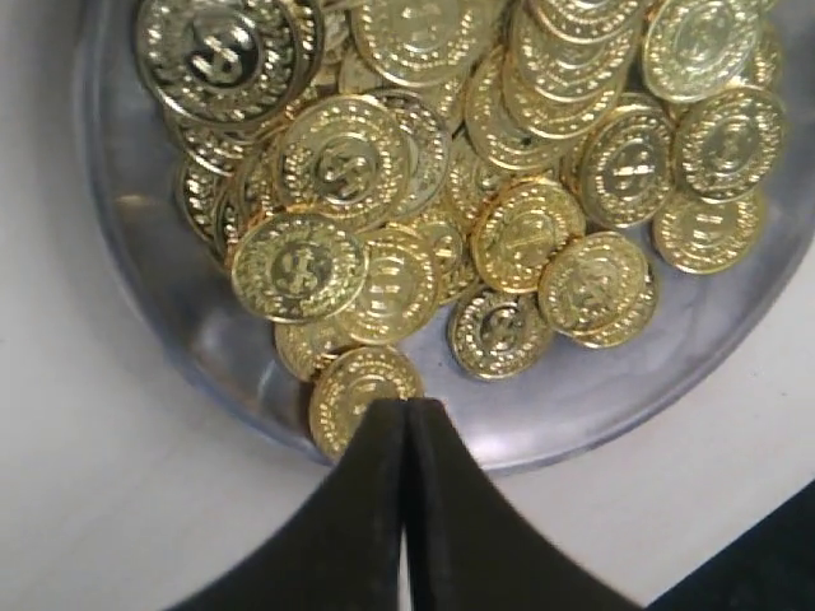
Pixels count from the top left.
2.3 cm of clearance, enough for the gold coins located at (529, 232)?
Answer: No
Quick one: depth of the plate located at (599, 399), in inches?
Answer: 8.1 in
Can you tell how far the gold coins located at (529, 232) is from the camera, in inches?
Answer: 7.0 in
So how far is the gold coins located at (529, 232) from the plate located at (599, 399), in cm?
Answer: 6.5 cm
